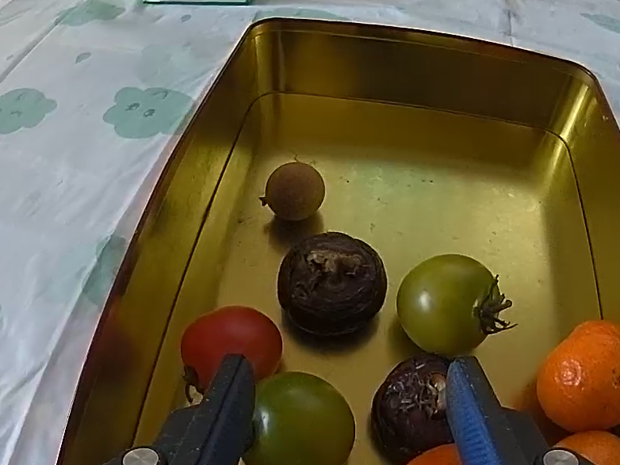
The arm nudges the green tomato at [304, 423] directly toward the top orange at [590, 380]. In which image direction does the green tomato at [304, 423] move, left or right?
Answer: Right.
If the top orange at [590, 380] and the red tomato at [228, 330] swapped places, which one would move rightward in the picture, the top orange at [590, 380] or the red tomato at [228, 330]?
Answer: The red tomato.
